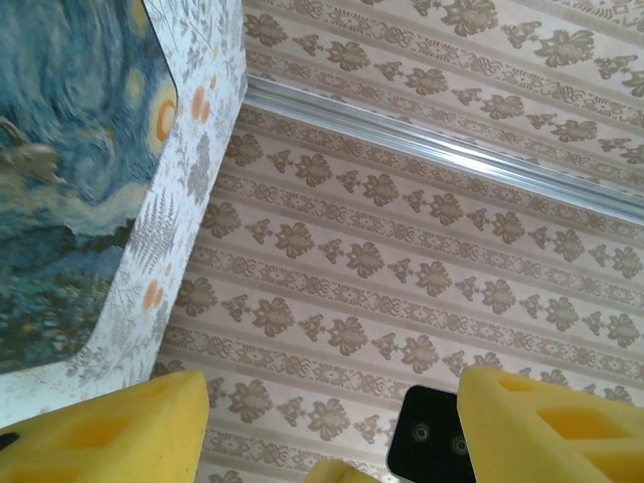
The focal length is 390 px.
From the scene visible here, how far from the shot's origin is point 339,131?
76.9 centimetres

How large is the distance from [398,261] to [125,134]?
0.632m

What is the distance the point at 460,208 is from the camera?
0.781 metres

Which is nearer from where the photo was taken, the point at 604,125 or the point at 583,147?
the point at 604,125

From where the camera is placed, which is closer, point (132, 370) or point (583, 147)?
point (132, 370)

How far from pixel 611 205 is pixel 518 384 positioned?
94.9cm

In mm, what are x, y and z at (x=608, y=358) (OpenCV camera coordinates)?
(562, 231, 770)

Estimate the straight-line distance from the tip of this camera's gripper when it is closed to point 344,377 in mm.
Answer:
616

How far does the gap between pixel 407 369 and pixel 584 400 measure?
2.176 ft

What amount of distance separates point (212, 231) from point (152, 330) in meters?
0.215

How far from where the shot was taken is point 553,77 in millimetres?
565

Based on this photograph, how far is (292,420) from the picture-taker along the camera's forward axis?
646 mm

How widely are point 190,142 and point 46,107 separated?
38.9 centimetres

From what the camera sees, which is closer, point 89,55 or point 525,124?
point 89,55

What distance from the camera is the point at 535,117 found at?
655mm

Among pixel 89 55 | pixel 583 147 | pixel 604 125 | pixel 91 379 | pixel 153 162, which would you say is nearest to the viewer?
pixel 89 55

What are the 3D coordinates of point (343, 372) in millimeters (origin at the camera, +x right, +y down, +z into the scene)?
(31, 226, 677)

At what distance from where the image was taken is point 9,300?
108 mm

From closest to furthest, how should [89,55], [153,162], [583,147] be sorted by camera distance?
[89,55]
[153,162]
[583,147]

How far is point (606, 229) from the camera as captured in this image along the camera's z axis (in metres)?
0.828

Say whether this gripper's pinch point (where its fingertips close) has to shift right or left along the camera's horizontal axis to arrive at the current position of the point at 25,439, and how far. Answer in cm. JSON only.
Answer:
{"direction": "left", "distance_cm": 5.0}

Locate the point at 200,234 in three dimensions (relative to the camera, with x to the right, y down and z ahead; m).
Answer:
(-0.219, -0.013, 0.686)

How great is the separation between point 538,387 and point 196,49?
43.7 cm

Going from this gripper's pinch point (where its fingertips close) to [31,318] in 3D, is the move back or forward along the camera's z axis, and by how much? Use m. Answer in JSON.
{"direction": "forward", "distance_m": 0.027}

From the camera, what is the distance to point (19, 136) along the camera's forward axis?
0.312 feet

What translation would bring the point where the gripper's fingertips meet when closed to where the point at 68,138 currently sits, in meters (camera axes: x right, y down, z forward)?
(-0.077, -0.065, 0.021)

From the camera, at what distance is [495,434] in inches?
2.94
